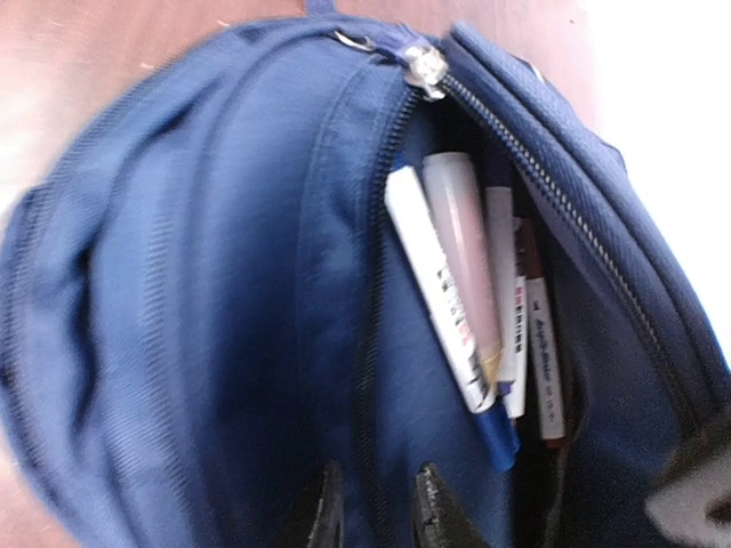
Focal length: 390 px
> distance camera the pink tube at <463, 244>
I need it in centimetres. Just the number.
13.2
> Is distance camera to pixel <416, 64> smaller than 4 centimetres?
nope
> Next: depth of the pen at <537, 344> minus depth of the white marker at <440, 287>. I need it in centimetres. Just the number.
6.1
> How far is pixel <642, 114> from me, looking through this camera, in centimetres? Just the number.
46.0
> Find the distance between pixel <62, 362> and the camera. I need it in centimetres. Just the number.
7.2
